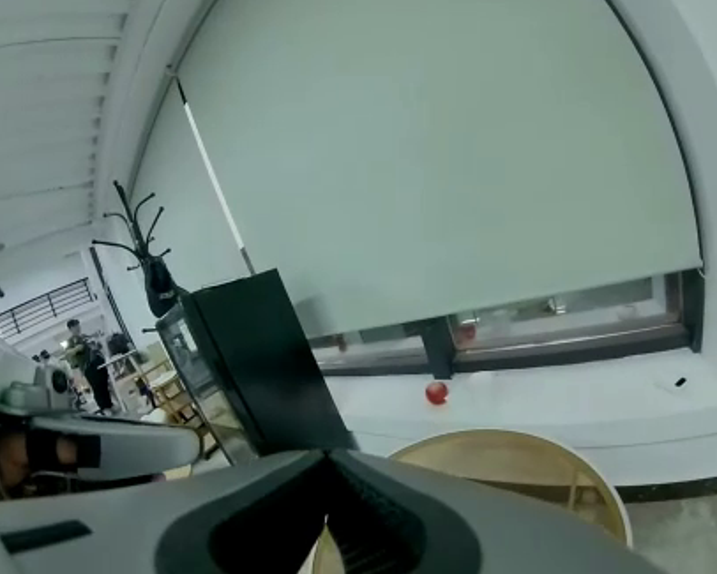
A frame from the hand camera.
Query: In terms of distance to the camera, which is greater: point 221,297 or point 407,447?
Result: Point 221,297 is farther.
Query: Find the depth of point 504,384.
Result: Close to 84.0 cm.
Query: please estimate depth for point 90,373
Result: I'd say 259.1 cm.
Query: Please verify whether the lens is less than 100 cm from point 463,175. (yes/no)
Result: Yes
